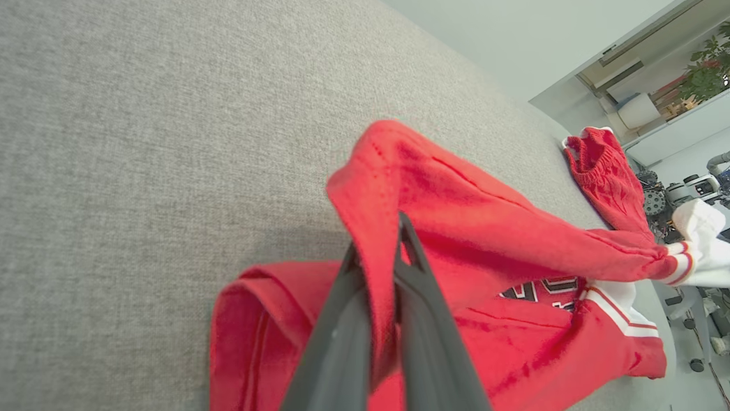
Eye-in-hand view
Query: Identify the one closer to the camera: point [727, 52] or point [79, 68].
Result: point [79, 68]
Query: I'd like to know the distance between point [100, 188] and point [84, 393]. In centimetres, please. A rough figure will do.
Result: 6
Query: Judging by depth only, is point [181, 33] nearer to the viewer than point [629, 54]? (Y/N)
Result: Y
Query: Using depth, how far is point [727, 52] from point [234, 391] in centimetres? A rough figure will do.
Result: 445
Query: From where this photo was taken, how far away is point [234, 391] in centimetres? A rough figure will do.
Result: 11
Query: Is distance camera to point [84, 393] smaller than 17 cm? (Y/N)
Result: Y
Query: What's the depth to point [100, 188] in centimetres? A rough figure will do.
Result: 11
